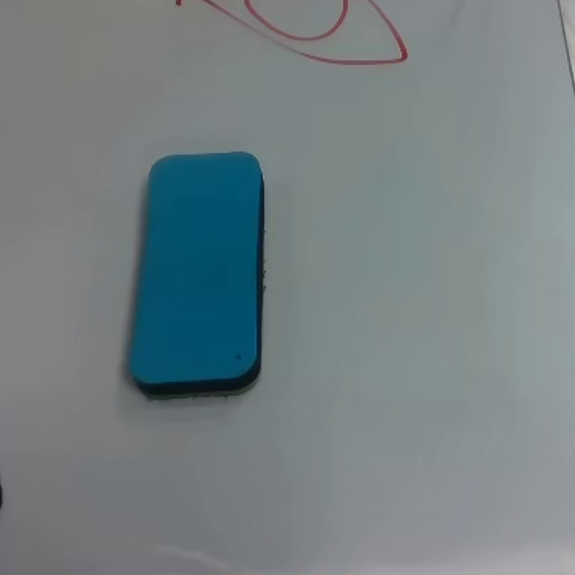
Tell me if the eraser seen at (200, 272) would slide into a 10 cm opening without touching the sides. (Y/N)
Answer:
Y
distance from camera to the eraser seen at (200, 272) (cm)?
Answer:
45.0
